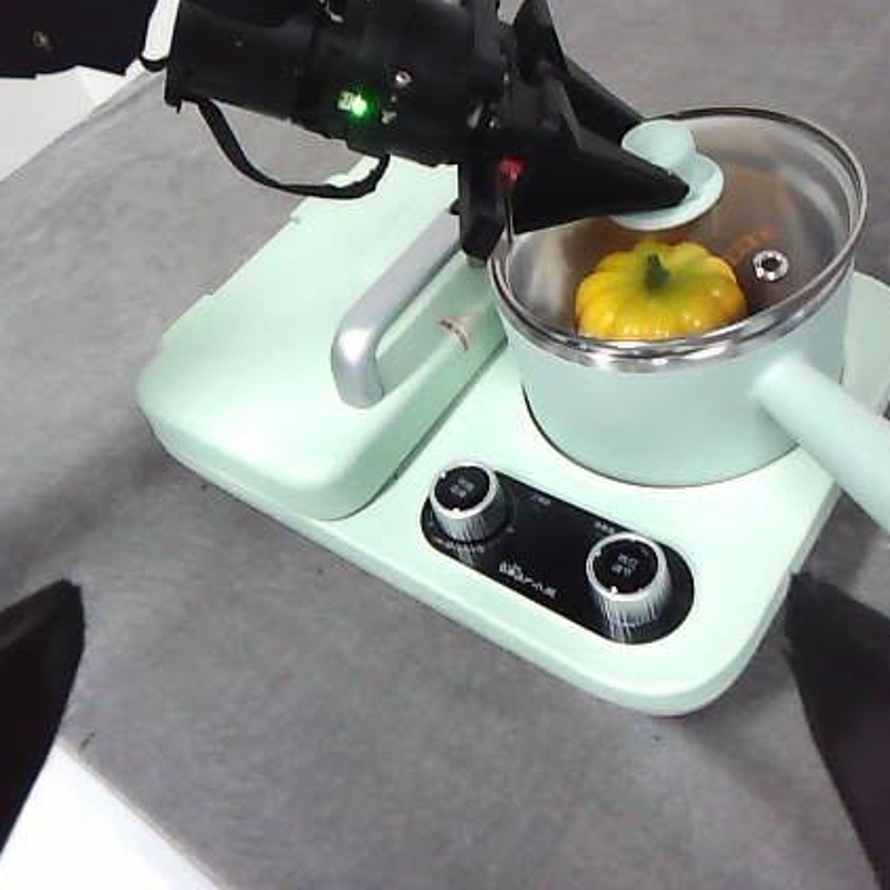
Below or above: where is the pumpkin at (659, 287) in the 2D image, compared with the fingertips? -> Above.
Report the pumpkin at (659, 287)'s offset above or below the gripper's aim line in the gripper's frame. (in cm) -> Down by 4.8 centimetres.
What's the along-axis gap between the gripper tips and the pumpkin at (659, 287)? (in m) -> 0.325 metres.
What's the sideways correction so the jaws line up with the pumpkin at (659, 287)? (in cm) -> Right by 10.6 centimetres.
